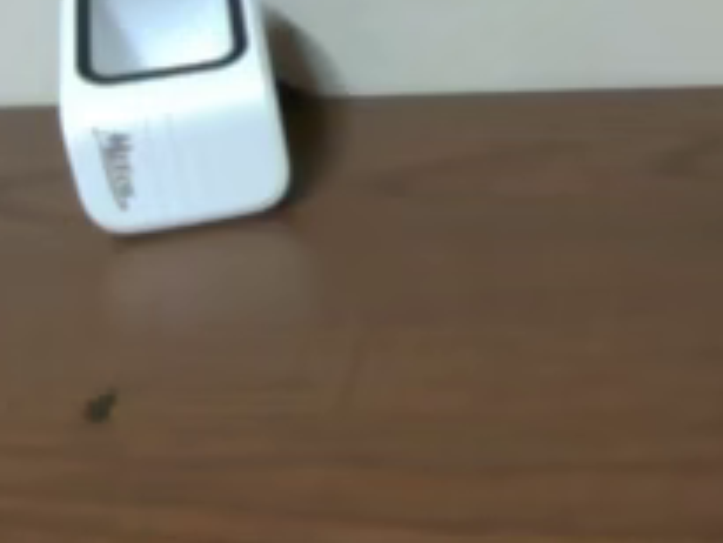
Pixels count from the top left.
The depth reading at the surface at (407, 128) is 58.2 cm.
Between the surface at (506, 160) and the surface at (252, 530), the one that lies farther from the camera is the surface at (506, 160).
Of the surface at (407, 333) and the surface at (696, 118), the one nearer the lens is the surface at (407, 333).
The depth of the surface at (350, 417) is 39.3 cm.
